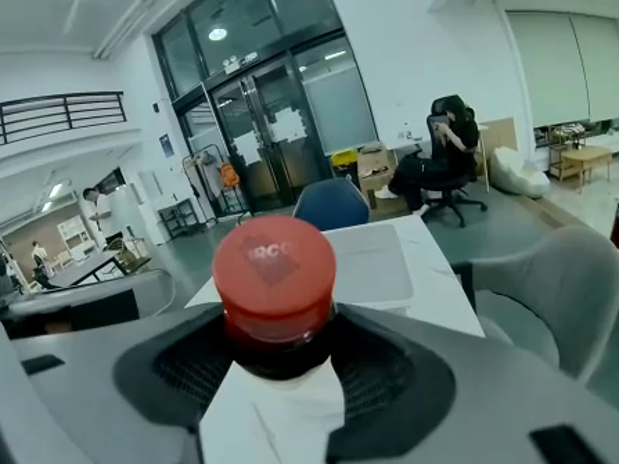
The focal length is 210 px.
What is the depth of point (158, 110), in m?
3.506
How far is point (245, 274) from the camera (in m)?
0.106
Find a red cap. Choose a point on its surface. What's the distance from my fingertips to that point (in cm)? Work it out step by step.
Where the fingertips would meet: pixel (274, 301), depth ≈ 10.7 cm
Red cap: pixel (274, 265), depth ≈ 10.7 cm
Forward = object depth − fingertip depth = 10.7 − 10.7 = 0.0 cm
Right of the fingertips ≈ 0.0 cm
Down from the fingertips ≈ -2.0 cm
Total distance = √(forward² + right² + down²) = √(0.0² + 0.0² + (-2.0)²) = 2.0 cm
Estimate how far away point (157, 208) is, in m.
4.024
